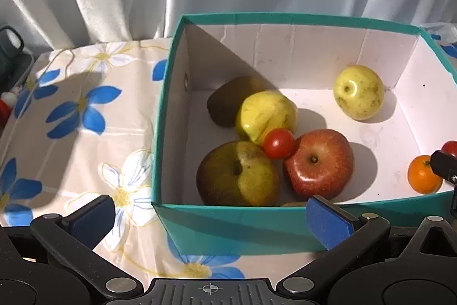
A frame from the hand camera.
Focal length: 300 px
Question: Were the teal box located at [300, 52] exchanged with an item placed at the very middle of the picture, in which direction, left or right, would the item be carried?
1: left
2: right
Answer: 2: right

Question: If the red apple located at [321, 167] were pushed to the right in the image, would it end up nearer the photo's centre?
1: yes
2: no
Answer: 2: no

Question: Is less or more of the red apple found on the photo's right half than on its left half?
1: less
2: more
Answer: 2: more

